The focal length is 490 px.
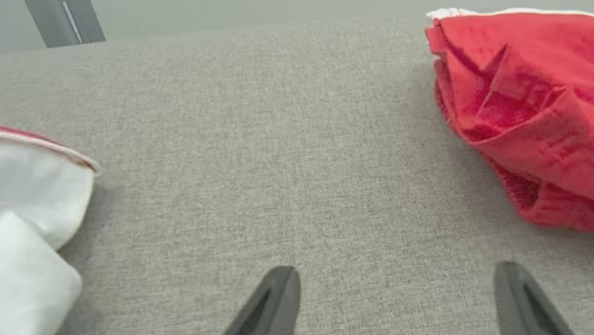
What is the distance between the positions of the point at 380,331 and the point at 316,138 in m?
0.114

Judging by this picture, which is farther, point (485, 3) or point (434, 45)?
point (485, 3)

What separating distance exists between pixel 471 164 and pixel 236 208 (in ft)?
0.348

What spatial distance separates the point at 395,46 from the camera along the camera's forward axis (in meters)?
0.331

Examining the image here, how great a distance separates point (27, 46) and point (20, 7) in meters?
0.048

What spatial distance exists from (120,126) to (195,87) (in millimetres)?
50

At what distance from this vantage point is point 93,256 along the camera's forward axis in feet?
0.637

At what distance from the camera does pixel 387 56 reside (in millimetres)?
318

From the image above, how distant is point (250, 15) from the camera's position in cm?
70.5

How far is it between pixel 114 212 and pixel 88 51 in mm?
204

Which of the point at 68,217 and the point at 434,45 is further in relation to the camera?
the point at 434,45

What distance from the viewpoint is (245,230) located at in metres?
0.198

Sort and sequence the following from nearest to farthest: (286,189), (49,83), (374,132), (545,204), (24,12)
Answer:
(545,204) < (286,189) < (374,132) < (49,83) < (24,12)

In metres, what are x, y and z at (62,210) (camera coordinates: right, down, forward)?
(-0.082, 0.016, 0.187)

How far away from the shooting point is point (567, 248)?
17.4 centimetres

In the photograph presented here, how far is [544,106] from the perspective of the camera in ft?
0.491

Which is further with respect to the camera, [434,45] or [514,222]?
[434,45]

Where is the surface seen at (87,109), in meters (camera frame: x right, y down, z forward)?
(-0.108, -0.029, 0.286)

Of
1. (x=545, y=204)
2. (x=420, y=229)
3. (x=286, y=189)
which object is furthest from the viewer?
(x=286, y=189)

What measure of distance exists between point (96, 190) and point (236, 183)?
2.33 inches

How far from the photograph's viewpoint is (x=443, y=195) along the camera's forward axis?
8.02 inches

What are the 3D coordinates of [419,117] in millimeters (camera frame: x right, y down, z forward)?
(64, -26, 254)

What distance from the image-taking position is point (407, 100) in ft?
0.883
